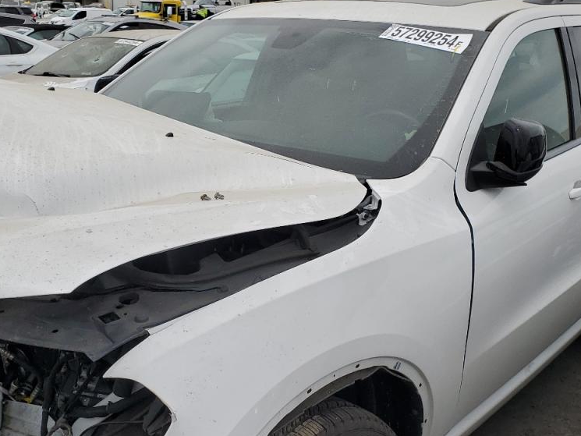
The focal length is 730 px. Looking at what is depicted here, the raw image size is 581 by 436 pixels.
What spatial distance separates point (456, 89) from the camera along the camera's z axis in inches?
97.6

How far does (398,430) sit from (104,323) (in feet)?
3.62

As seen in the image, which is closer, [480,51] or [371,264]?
[371,264]

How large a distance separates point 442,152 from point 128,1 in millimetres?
67614

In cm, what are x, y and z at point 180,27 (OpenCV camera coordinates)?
(-209, -359, 1384)

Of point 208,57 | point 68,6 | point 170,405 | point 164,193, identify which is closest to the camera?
point 170,405

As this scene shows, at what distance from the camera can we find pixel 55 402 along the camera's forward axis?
71.4 inches

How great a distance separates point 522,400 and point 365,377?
206 centimetres

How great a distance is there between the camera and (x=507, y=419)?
3.55 m

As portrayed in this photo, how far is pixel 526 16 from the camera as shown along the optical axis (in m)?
2.87

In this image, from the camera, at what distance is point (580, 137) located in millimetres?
3106

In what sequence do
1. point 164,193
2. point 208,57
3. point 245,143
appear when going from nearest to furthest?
point 164,193
point 245,143
point 208,57

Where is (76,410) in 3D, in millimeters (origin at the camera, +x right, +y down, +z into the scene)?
(-532, 478, 1765)

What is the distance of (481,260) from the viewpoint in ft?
7.61

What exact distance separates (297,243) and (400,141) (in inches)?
25.6

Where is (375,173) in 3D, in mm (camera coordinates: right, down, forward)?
(264, -137, 2284)

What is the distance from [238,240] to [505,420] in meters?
2.18

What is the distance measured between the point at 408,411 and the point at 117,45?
7725 millimetres

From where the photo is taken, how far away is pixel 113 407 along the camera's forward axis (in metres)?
1.73

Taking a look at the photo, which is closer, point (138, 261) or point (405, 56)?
point (138, 261)

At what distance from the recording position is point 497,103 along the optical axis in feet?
8.54

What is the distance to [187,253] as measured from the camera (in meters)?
1.95

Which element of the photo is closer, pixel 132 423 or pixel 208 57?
pixel 132 423
